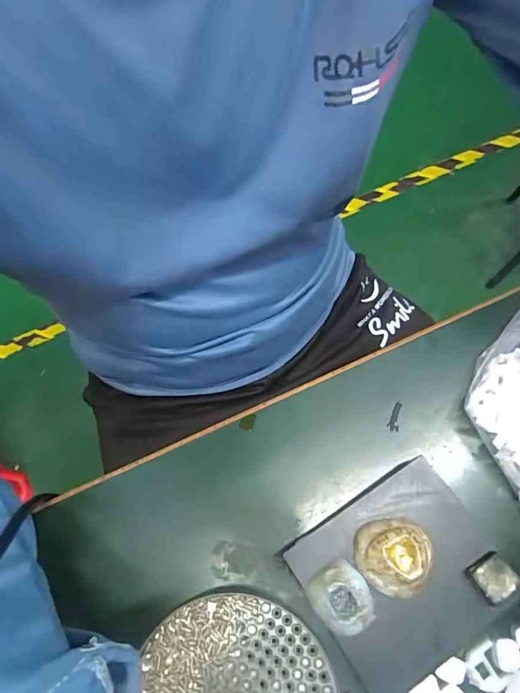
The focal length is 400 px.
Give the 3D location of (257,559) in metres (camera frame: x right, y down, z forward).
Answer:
(-0.001, 0.132, 0.230)

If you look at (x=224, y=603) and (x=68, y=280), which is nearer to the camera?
(x=224, y=603)

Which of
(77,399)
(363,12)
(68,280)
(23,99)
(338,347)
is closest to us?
(23,99)

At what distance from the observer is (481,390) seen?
10.55 inches

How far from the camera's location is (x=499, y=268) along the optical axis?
1278 millimetres

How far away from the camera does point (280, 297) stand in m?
0.395

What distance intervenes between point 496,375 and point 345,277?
0.265 metres

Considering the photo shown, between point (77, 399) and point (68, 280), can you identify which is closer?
point (68, 280)

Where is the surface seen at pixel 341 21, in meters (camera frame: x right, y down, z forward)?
(0.039, -0.154, 0.217)

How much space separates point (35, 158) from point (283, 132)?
0.451 feet

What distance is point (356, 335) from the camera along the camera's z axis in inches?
19.41

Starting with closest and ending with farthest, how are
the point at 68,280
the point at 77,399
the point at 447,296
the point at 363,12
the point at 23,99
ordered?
the point at 23,99
the point at 363,12
the point at 68,280
the point at 77,399
the point at 447,296

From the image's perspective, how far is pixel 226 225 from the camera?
296 millimetres

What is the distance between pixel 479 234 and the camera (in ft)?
4.504

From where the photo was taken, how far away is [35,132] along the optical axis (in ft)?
0.653

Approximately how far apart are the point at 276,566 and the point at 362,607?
0.184 feet

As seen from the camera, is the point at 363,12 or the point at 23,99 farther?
the point at 363,12

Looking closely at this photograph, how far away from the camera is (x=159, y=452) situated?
265 millimetres

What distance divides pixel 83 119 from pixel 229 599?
10.17 inches

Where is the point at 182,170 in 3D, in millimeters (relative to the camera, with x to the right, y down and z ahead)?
(-44, -98, 244)

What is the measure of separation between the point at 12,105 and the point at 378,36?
0.570 ft

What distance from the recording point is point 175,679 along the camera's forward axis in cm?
19.3

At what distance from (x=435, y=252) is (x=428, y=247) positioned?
0.114 feet
